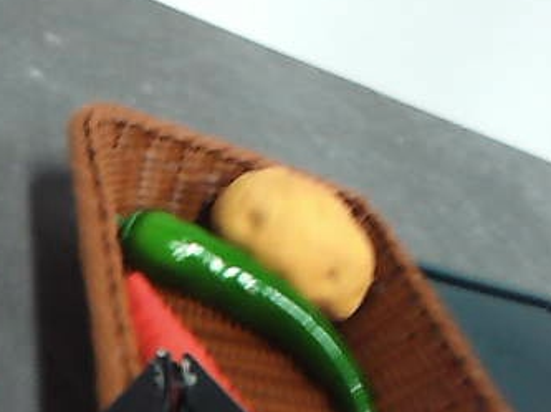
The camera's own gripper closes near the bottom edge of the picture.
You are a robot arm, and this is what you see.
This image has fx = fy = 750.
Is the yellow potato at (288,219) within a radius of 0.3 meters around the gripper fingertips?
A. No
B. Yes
B

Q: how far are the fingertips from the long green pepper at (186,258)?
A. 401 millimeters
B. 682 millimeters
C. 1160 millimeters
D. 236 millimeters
D

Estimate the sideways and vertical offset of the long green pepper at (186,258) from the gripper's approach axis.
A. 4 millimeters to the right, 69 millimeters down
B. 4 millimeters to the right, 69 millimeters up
A

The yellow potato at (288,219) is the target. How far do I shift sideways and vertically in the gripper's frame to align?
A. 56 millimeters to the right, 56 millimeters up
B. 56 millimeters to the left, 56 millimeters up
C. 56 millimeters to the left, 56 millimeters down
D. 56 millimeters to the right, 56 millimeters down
D

